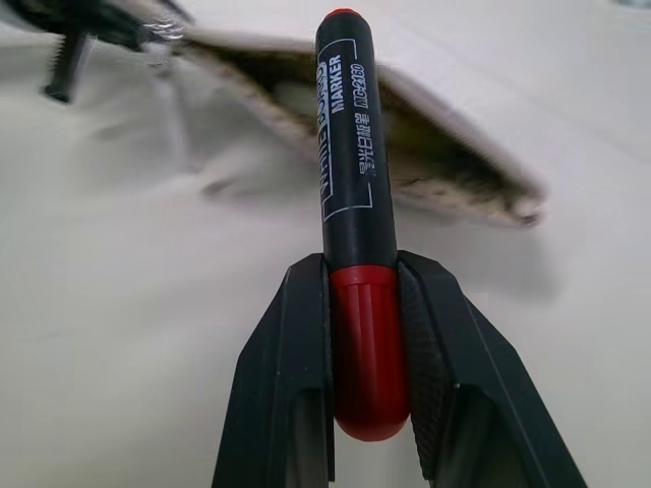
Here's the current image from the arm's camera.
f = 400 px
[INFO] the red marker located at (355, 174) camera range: 95 mm.
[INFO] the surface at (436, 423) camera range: 62 mm.
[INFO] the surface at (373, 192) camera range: 94 mm.
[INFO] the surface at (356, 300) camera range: 81 mm.
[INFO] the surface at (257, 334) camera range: 67 mm.
